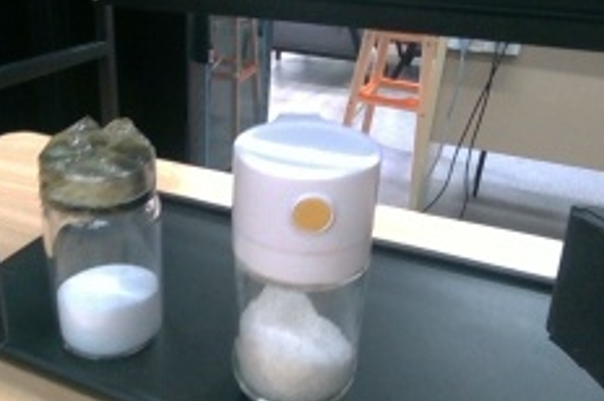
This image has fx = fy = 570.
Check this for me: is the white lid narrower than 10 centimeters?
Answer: yes
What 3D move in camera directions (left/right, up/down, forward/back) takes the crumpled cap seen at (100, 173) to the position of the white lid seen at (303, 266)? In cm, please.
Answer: right 8.7 centimeters, down 3.7 centimeters and back 3.6 centimeters
